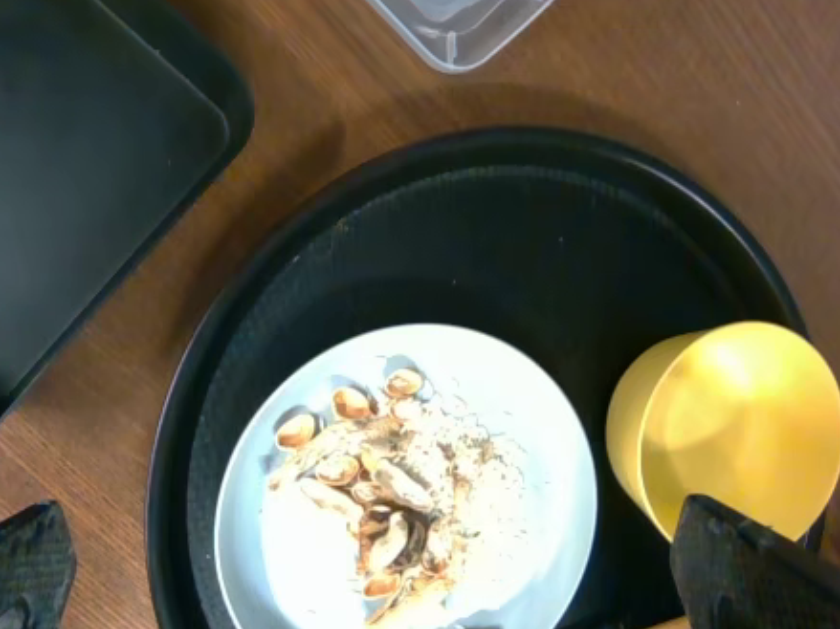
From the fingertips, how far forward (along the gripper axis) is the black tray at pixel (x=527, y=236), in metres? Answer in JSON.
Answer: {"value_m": 0.232}
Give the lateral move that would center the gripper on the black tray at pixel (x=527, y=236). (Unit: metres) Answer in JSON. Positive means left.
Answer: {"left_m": -0.076}
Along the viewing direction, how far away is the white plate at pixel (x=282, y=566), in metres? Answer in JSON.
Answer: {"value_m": 0.296}
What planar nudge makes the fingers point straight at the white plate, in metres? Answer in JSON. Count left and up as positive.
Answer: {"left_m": 0.046, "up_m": -0.167}
